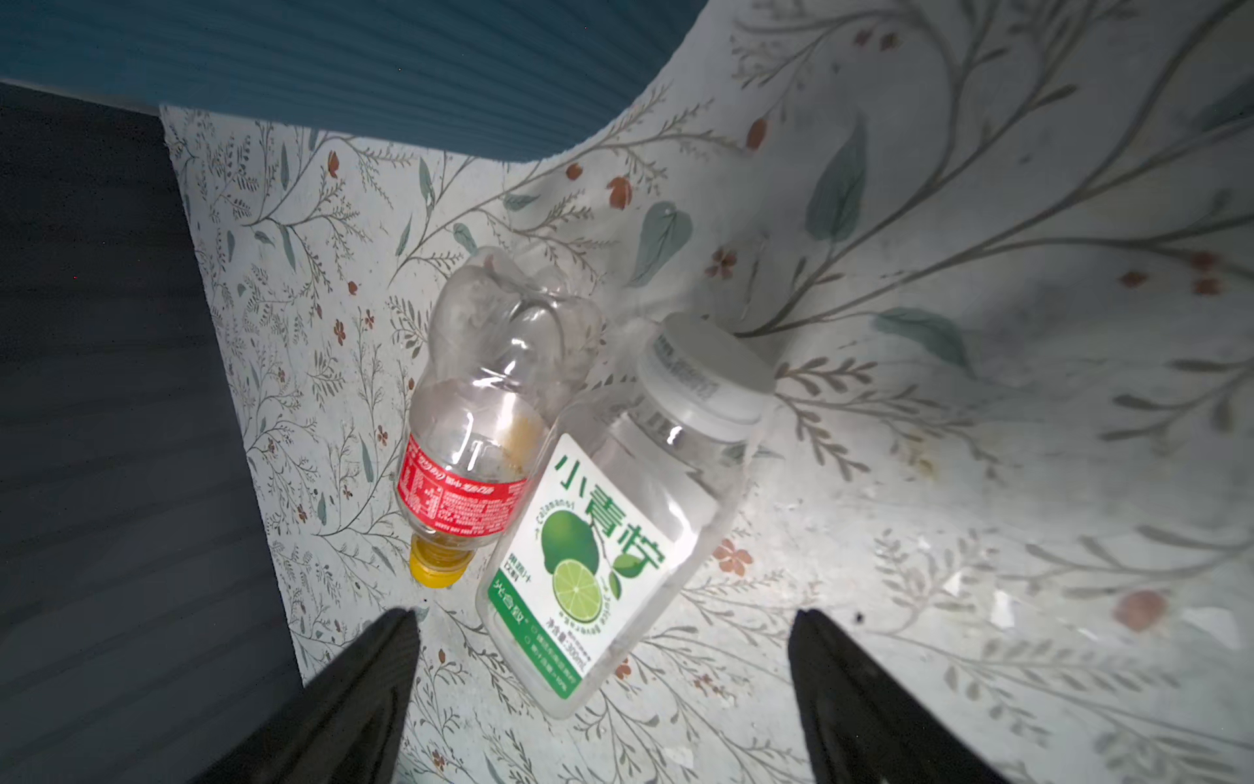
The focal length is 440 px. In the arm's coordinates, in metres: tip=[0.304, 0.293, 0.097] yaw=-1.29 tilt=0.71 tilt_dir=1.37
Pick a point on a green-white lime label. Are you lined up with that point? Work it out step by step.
Green-white lime label: pixel (611, 517)
Going straight down, the gripper lands at: (693, 542)
Gap right in the image ≈ -0.025 m
Gap up in the image ≈ 0.002 m
Image right, in the arm's axes = (cos(yaw), sin(yaw)) = (cos(-1.29), sin(-1.29)) = (0.277, -0.961)
Image up, in the arm's axes = (-sin(yaw), cos(yaw)) = (0.961, 0.277)
Move = gap right * image right + gap up * image up = -0.025 * (0.277, -0.961) + 0.002 * (0.961, 0.277) = (-0.005, 0.025) m
Target = tip + move = (0.304, 0.293) + (-0.005, 0.025) = (0.299, 0.318) m
Distance to move = sqrt((-0.005)^2 + 0.025^2) = 0.025 m
Lined up (within 0.02 m)? 0.025 >= 0.02, so no
